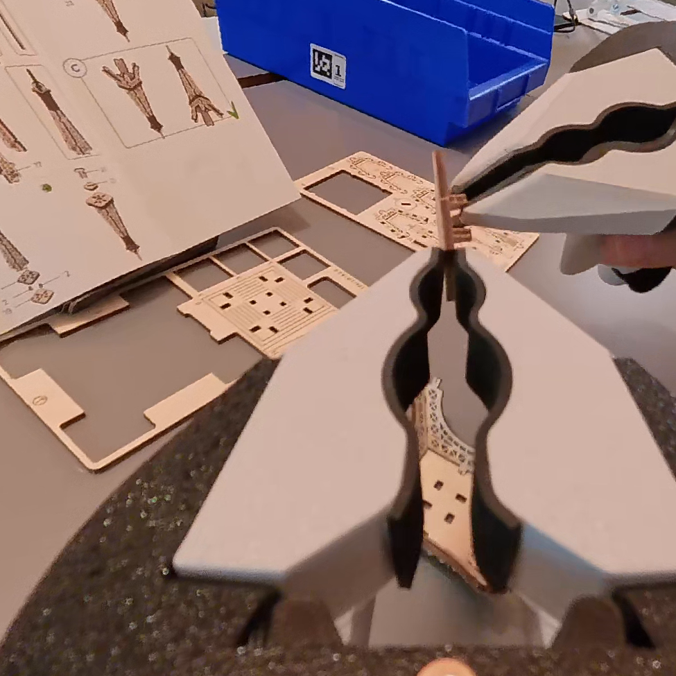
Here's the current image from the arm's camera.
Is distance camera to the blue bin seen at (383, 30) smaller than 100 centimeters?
yes
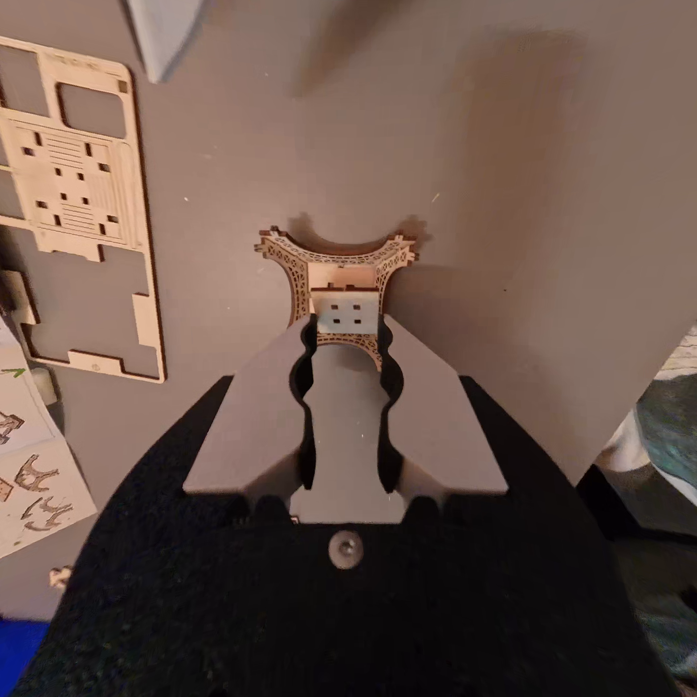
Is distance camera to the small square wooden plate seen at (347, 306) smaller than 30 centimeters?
yes
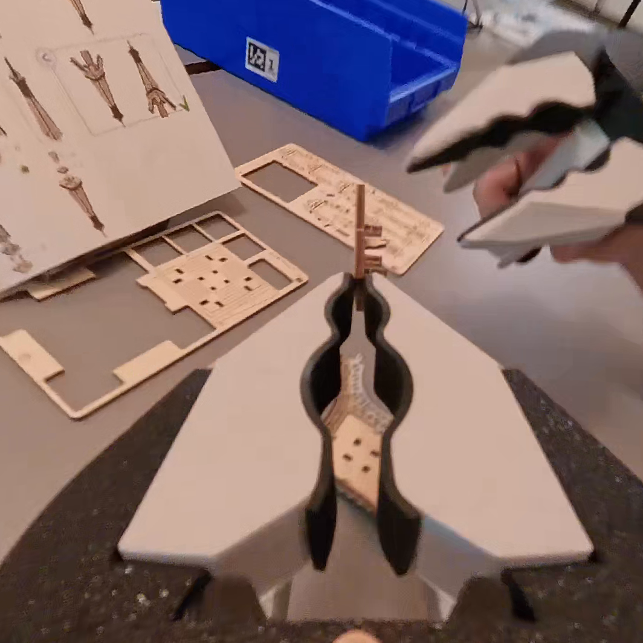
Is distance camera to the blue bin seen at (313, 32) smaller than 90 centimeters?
yes
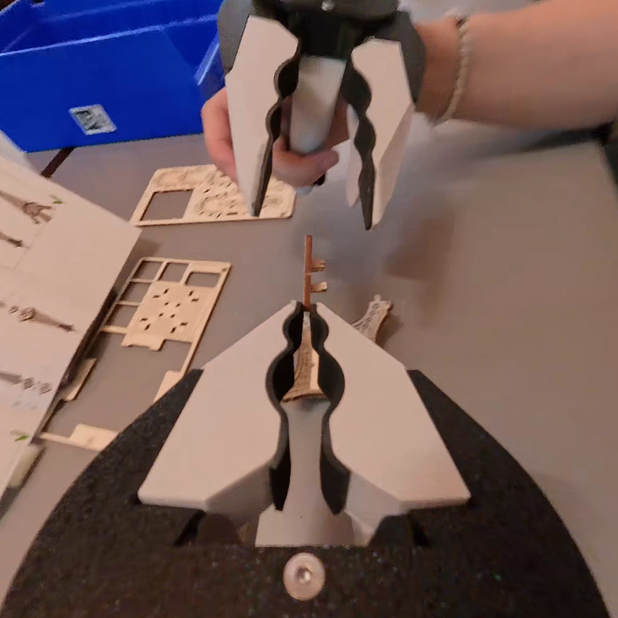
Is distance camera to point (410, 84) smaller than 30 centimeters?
yes
